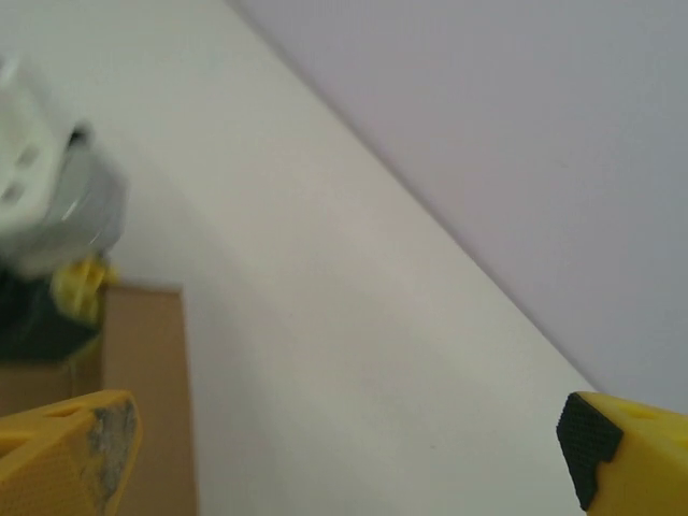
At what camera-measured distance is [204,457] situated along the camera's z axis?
0.286 meters

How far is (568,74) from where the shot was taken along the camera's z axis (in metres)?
0.438

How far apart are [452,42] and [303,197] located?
25.4 cm

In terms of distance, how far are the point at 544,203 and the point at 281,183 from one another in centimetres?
31.6

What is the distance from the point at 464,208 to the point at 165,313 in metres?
0.439

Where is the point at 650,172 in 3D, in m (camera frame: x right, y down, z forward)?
(0.315, -0.088, 0.430)

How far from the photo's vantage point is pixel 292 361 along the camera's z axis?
362 mm

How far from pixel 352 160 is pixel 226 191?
207mm

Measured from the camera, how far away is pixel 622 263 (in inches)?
19.03

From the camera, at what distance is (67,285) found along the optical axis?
0.204 m

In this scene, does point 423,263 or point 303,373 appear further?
point 423,263

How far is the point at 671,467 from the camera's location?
6.5 centimetres

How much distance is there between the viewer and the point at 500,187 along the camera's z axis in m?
0.531

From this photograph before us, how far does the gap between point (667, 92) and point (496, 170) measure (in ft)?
0.594

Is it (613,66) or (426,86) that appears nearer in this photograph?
(613,66)

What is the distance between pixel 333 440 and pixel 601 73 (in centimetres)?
43.6

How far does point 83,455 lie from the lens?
7.6cm

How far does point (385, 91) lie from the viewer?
0.570 metres

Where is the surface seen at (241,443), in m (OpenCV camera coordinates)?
(-0.076, 0.135, 0.304)

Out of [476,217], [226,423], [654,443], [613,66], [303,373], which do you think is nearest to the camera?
[654,443]

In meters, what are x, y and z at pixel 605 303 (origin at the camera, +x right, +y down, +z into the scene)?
(0.320, 0.057, 0.514)

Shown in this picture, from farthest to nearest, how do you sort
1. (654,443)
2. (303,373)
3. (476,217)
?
(476,217) > (303,373) > (654,443)

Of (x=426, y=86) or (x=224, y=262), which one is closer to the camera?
(x=224, y=262)
